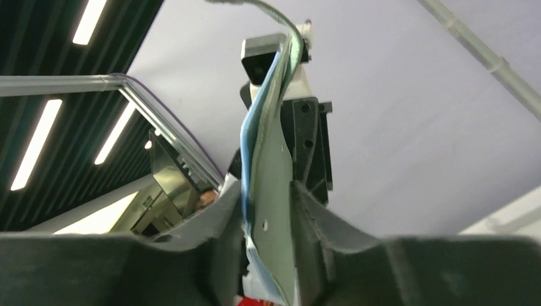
How far away does the spot at pixel (49, 164) sit from the point where this was shot?

2.81 metres

How far away does the spot at pixel (84, 180) sit from the point where this was shot?

3.58 metres

How far away does the spot at pixel (536, 176) sit from the point where this was shot?

0.56 metres

How far away does the spot at pixel (148, 97) sit from the point where this was shot?

0.84 metres

